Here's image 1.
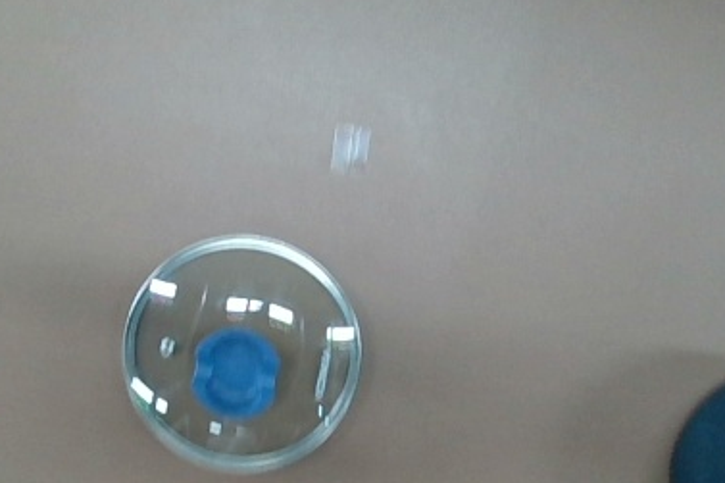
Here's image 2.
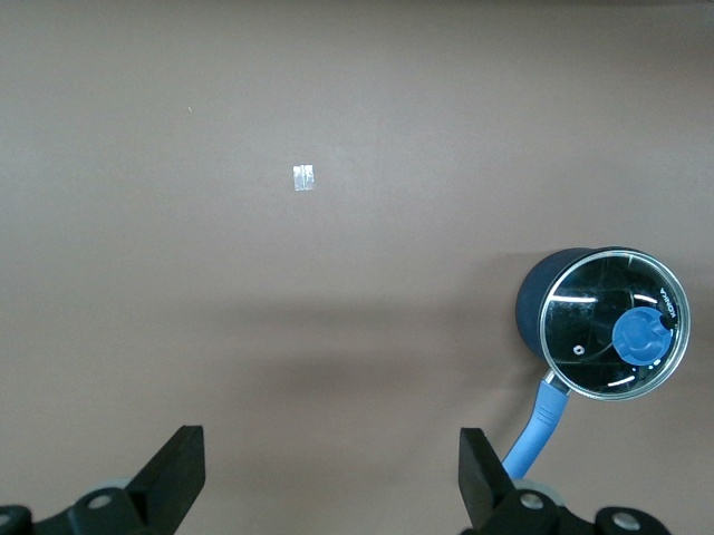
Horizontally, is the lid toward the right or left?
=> Right.
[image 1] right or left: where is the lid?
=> Left.
